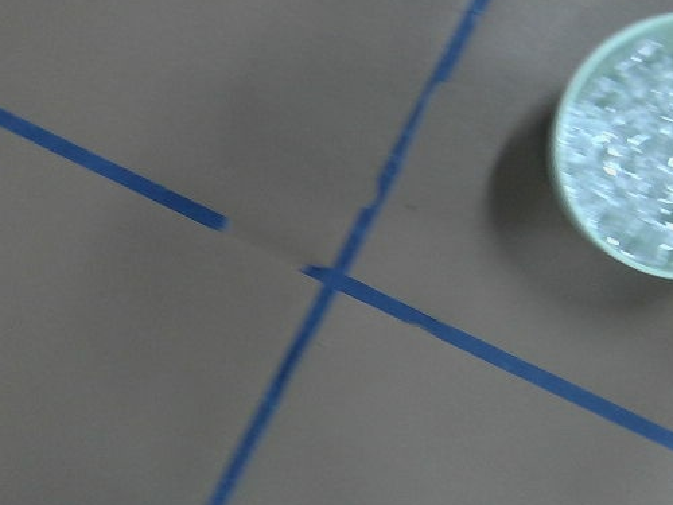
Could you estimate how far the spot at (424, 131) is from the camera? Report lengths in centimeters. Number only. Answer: 36.8
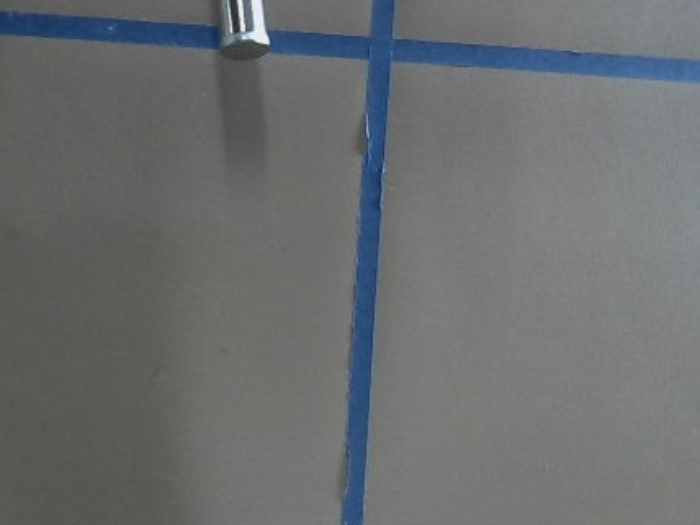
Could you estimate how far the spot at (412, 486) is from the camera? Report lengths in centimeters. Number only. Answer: 34.4
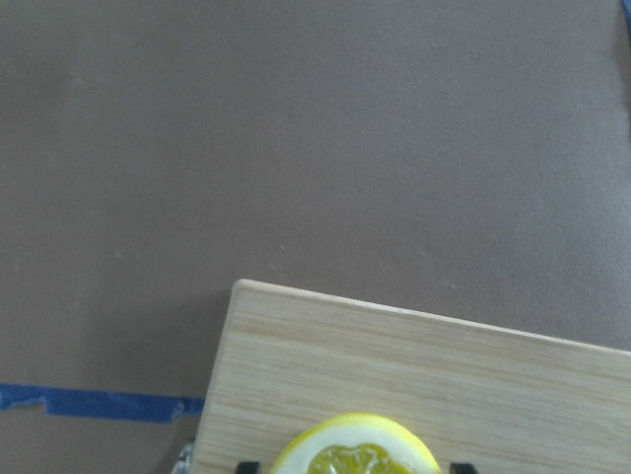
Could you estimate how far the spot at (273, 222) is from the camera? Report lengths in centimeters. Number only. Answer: 20.0
